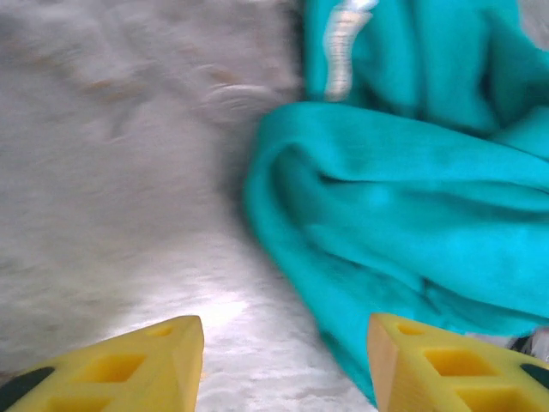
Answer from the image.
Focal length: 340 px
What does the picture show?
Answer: A crumpled teal cloth with a whitish tag lies on a shiny grey surface, with two yellow gripper fingers at the bottom edge.
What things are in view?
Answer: Cloth, whitish tag, grey surface, gripper fingers
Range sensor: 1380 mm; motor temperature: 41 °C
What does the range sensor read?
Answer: The range sensor reads 1380 mm.
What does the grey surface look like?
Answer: Mottled, with shiny glare
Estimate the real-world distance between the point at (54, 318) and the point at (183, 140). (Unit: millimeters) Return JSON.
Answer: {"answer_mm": 63}
